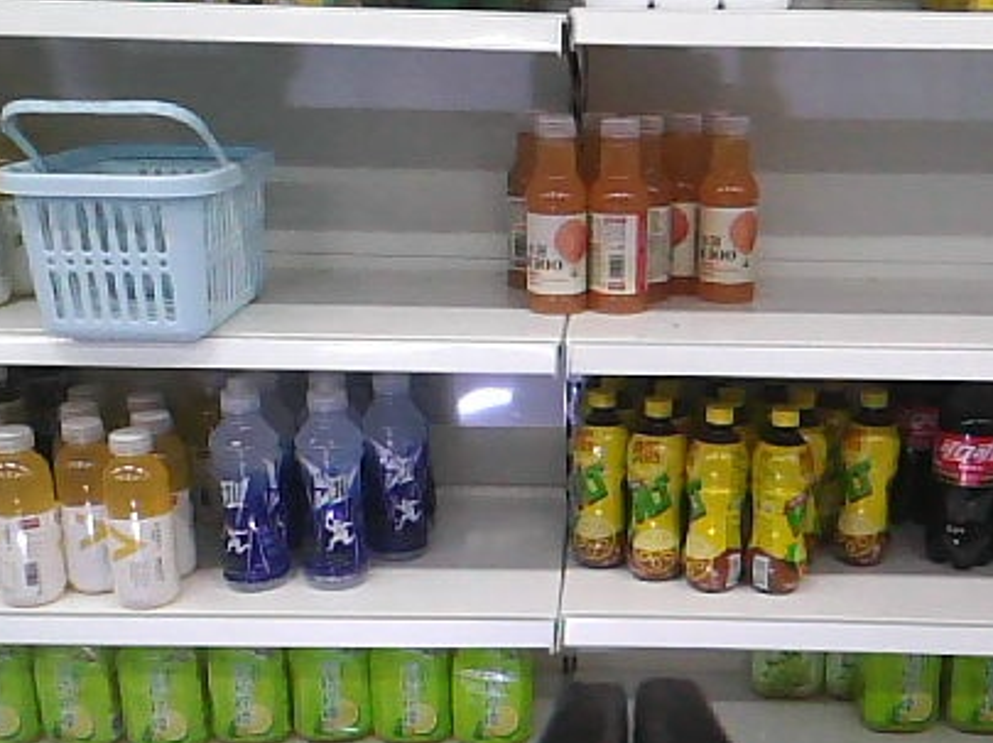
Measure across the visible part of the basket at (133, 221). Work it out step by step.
Physical span ~ 20.4 cm
Edge pixels: (15, 219), (262, 224)
Span in pixels = sqrt((262 - 15)**2 + (224 - 219)**2) = 247 px
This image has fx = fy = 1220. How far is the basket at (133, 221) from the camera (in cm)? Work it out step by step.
Depth = focal length * physical span / span in pixels = 1220 * 20.4 / 247 = 100.8 cm
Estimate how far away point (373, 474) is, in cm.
118.7
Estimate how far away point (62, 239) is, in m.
0.974
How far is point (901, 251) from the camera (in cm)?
148.8
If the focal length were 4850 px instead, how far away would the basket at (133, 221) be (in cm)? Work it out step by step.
Depth = focal length * physical span / span in pixels = 4850 * 20.4 / 247 = 400.6 cm
